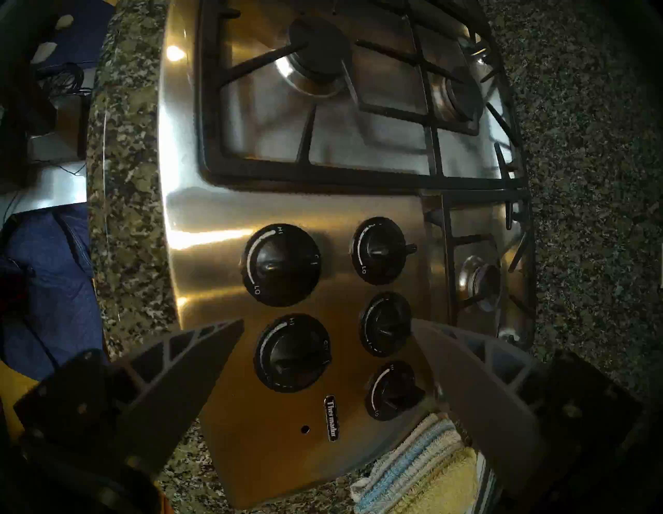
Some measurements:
Operator: How far away from the viewer does the striped towel near x=412, y=466 sit?
Robot: Approximately 9.1 inches.
Operator: Width of the black knob near x=281, y=263 greater than 2 inches?
Robot: Yes.
Operator: Quick check: how far is the striped towel near x=412, y=466 from the black knob near x=281, y=263?
Robot: About 10.0 inches.
Operator: For this image, determine the depth of the black knob near x=281, y=263.
Robot: It's roughly 7.7 inches from the lens.
